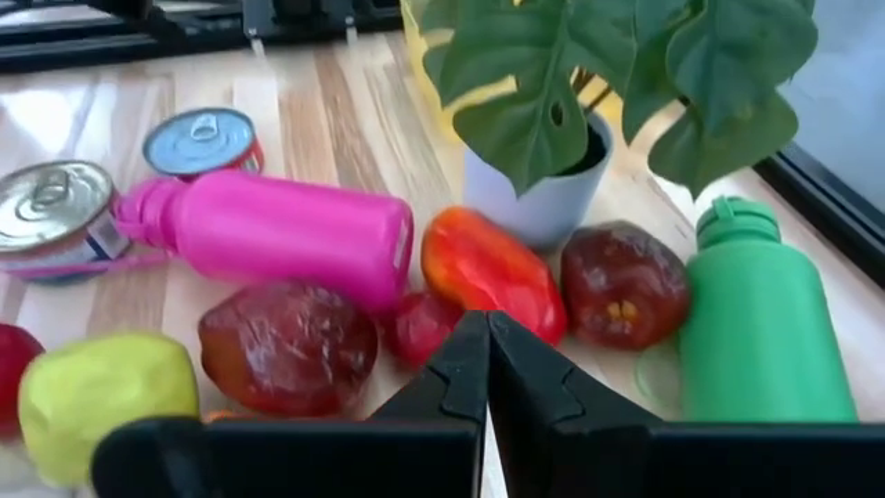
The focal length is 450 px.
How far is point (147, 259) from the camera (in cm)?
32.2
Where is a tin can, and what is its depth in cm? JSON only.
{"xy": [51, 208], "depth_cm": 29.4}
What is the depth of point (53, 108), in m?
0.438
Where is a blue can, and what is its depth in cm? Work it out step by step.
Pixel: (201, 141)
Edge pixels: (142, 146), (256, 137)
Span in the image = sqrt((256 - 142)^2 + (146 - 137)^2) = 114 px
True span: about 8.9 cm
Depth = focal length * true span / span in the image = 450 * 8.9 / 114 = 35.1 cm
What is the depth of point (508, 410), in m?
0.079
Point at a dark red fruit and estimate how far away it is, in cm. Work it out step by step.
Pixel: (288, 345)
Edge pixels: (202, 349), (376, 349)
Span in the image = 376 - 202 = 174 px
True span: about 8.8 cm
Depth = focal length * true span / span in the image = 450 * 8.8 / 174 = 22.8 cm
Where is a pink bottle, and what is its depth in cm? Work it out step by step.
Pixel: (270, 227)
Edge pixels: (115, 209), (410, 258)
Span in the image = sqrt((410 - 115)^2 + (258 - 209)^2) = 299 px
True span: about 18.4 cm
Depth = focal length * true span / span in the image = 450 * 18.4 / 299 = 27.7 cm
